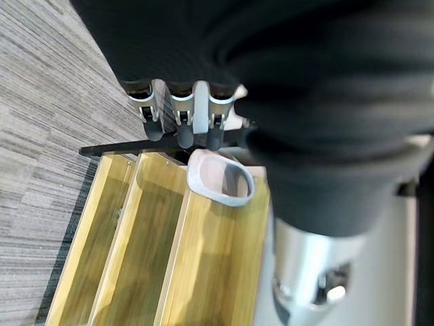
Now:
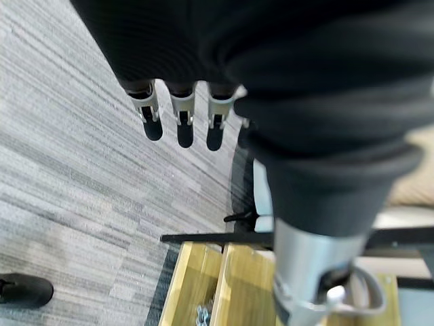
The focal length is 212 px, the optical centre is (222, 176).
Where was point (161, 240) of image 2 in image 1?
[81, 153]
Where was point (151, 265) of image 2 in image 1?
[70, 176]
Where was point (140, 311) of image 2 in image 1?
[61, 216]
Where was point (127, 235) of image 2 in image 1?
[36, 144]
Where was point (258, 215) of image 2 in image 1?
hidden
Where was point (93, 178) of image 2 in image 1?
out of view
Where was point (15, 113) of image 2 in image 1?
out of view
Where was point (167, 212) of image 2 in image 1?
[86, 124]
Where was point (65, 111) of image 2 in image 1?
out of view
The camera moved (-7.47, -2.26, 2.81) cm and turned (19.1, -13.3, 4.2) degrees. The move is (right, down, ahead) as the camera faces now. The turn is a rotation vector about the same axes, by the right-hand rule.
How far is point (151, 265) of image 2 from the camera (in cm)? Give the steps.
Match in image 1: (70, 176)
Lens distortion: small
With the camera's turn undone = (70, 176) rotated by (-19.1, 13.3, -4.2) degrees = (131, 254)
Disparity in x = 131 - 151 = -20 px
Pixels from centre = 131 - 222 = -91 px
Depth = (focal length × move right - pixels from centre × move ahead) / disparity = (212 × (-7.47) - (-91) × 2.81) / (-20) = (-1583.64 - (-255.71)) / (-20) = -1327.93 / (-20) = 66.4 cm
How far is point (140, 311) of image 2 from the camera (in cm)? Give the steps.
Match in image 1: (61, 216)
Lens distortion: small
With the camera's turn undone = (61, 216) rotated by (-19.1, 13.3, -4.2) degrees = (119, 296)
Disparity in x = 119 - 140 = -21 px
Pixels from centre = 119 - 222 = -103 px
Depth = (focal length × move right - pixels from centre × move ahead) / disparity = (212 × (-7.47) - (-103) × 2.81) / (-21) = (-1583.64 - (-289.43)) / (-21) = -1294.21 / (-21) = 61.6 cm
